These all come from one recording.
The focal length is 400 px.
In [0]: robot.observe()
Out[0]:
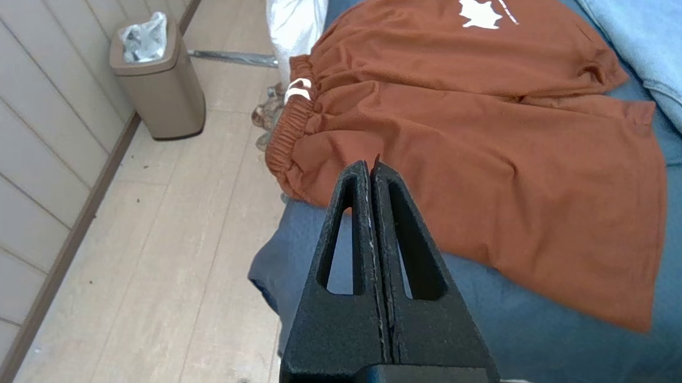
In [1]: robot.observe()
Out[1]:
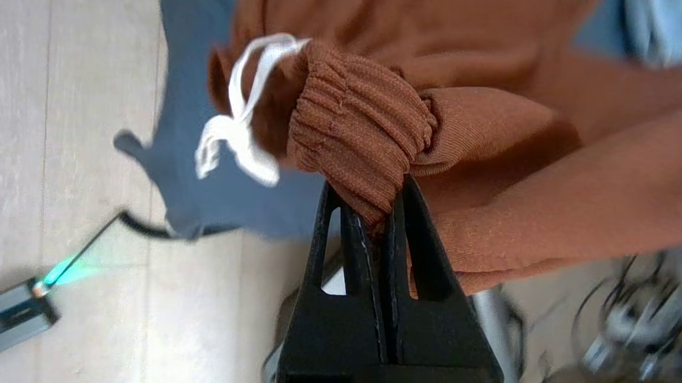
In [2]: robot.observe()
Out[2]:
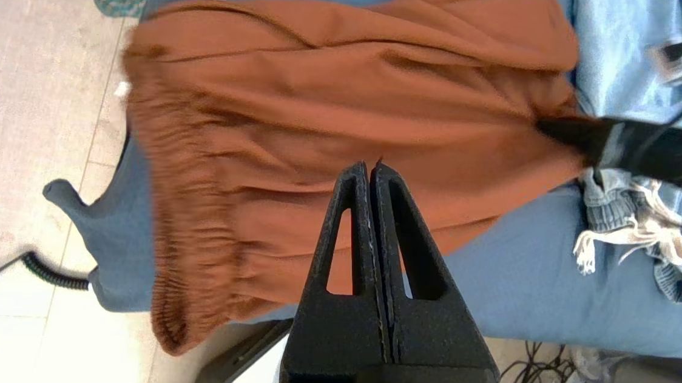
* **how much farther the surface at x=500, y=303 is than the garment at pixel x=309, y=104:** 0.17 m
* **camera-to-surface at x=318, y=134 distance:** 0.31 m
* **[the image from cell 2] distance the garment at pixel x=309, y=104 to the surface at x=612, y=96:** 0.43 m
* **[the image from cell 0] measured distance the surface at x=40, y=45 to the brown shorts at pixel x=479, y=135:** 0.99 m
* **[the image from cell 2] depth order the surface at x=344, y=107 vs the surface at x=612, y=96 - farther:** The surface at x=612, y=96
